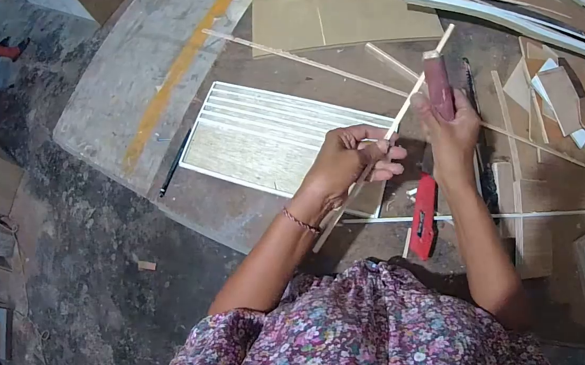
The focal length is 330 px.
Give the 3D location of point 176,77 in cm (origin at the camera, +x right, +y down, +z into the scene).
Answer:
(-26.3, -22.9, 66.7)

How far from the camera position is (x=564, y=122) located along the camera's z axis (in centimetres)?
42.3

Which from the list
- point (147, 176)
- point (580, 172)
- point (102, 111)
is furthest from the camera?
point (102, 111)

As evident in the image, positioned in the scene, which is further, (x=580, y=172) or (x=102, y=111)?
(x=102, y=111)

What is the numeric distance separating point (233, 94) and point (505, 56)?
547mm

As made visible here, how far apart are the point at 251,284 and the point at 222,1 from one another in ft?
2.264

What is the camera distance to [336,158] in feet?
1.074

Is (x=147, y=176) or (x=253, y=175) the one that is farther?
(x=147, y=176)

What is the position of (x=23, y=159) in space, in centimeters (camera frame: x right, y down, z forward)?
(-227.7, -14.1, 202.5)

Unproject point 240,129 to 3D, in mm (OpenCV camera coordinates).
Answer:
(-88, -89, 542)

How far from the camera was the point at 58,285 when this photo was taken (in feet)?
5.290

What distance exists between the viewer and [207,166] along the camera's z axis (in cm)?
53.4

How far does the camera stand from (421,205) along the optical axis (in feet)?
1.482

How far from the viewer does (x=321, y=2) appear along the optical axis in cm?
57.7

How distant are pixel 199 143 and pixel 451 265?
45.9cm

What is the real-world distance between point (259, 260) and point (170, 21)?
683 mm

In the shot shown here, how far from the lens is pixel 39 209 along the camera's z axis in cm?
178.7

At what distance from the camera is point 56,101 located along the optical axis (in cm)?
200.9

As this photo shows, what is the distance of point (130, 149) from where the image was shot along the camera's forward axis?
2.113 ft

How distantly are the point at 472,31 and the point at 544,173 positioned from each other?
33.2cm

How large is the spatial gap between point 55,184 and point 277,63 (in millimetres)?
2008

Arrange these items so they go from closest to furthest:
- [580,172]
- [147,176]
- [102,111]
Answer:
[580,172], [147,176], [102,111]

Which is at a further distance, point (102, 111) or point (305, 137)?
point (102, 111)
